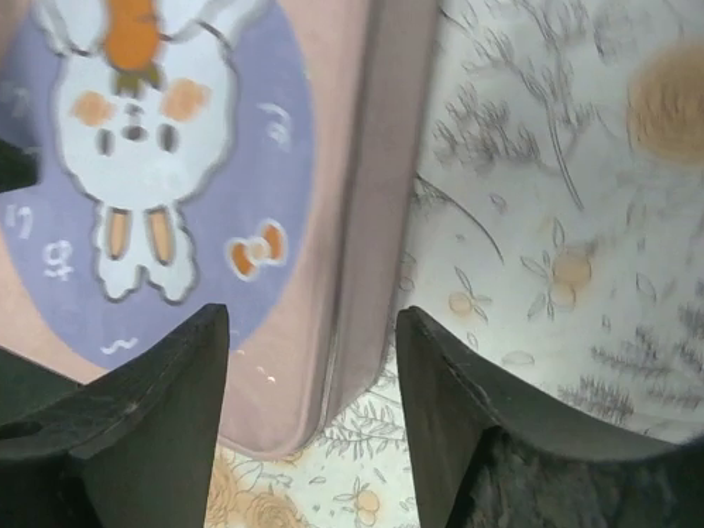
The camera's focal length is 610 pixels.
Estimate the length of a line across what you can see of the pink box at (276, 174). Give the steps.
Real size ~ 14.9 cm
Opposite edges: (39, 158), (409, 184)
Apparent size = sqrt((409 - 39)**2 + (184 - 158)**2) = 371 px
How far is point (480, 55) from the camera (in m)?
0.224
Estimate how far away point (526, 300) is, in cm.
22.6
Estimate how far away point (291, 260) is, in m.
0.192
